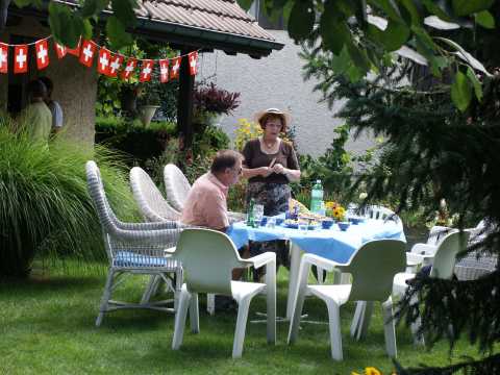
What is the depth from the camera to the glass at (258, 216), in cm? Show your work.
Opposite edges: (257, 204), (257, 226)
True span parallel to the image plane ~ 16.6 cm
Span in pixels = 226 - 204 = 22 px
Focal length ~ 1220 px
Distance = focal length * true span / span in pixels = 1220 * 16.6 / 22 = 920.5 cm
